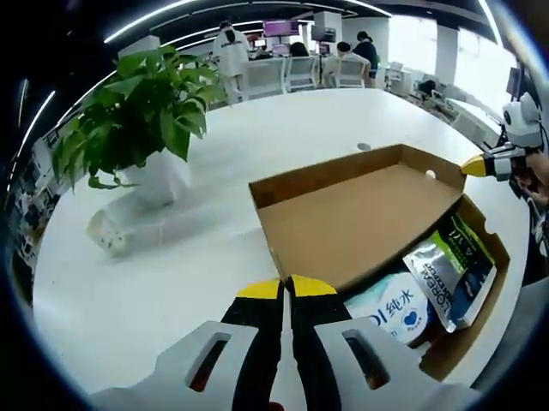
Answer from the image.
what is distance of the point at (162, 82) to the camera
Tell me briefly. That's 197 millimetres.
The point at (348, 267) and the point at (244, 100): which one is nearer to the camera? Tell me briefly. That would be the point at (348, 267).
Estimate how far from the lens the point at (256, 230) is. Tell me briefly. Approximately 282 millimetres.
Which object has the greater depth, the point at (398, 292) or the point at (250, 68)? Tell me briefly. The point at (250, 68), it's more distant.
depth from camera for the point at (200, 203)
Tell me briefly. Roughly 333 millimetres.
